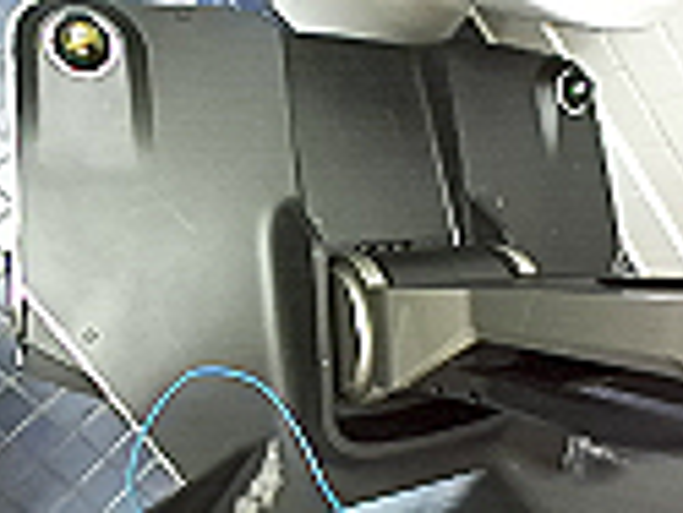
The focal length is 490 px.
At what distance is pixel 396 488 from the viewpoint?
43.9 cm

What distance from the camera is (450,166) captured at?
0.545 metres

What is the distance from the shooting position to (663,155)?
2.792ft

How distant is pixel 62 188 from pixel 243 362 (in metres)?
0.195

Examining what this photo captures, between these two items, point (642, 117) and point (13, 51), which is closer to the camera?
point (13, 51)

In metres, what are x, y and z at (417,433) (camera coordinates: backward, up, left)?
(-0.433, -0.158, -0.068)

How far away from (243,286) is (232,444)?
0.128 meters

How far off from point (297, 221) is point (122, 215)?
14.0cm

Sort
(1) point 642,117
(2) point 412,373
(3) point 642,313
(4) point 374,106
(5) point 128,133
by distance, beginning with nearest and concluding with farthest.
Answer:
1. (3) point 642,313
2. (2) point 412,373
3. (5) point 128,133
4. (4) point 374,106
5. (1) point 642,117

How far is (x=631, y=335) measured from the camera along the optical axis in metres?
0.211

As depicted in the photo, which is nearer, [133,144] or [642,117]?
[133,144]

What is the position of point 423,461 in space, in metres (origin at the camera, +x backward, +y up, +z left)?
(-0.452, -0.191, -0.076)

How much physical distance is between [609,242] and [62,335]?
1.949ft

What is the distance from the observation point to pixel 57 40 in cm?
38.0

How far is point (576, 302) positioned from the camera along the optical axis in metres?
0.232

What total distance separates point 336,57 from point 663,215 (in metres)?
0.737

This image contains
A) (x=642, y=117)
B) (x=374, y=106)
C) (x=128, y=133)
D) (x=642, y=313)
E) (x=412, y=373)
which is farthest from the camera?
(x=642, y=117)

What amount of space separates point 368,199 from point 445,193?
0.093m

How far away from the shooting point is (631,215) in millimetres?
981

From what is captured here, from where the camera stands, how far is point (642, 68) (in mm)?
777

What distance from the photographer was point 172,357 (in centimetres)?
37.9

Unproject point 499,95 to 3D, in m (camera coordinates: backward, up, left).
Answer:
(-0.569, 0.184, -0.181)

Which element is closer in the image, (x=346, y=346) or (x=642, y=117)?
(x=346, y=346)
